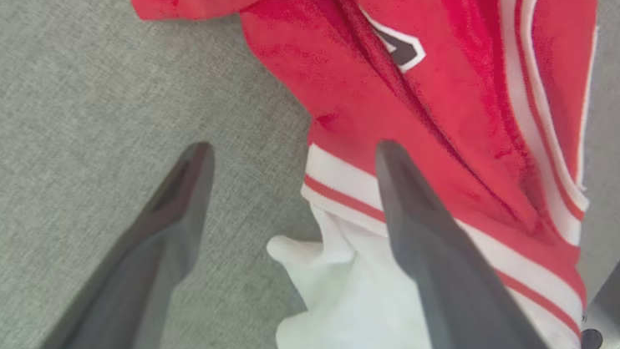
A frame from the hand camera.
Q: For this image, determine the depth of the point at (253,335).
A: Approximately 17.6 cm
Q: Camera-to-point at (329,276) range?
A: Approximately 16.0 cm
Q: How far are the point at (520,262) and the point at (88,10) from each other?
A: Approximately 18.0 cm
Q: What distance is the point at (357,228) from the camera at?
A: Approximately 14.7 cm
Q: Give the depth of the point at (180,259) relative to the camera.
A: Approximately 8.4 cm
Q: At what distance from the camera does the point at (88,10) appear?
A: Approximately 15.0 cm
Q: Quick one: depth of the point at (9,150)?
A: Approximately 15.6 cm
